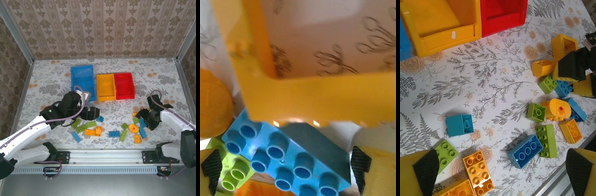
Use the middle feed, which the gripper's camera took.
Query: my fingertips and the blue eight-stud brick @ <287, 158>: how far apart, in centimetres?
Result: 0.5 centimetres
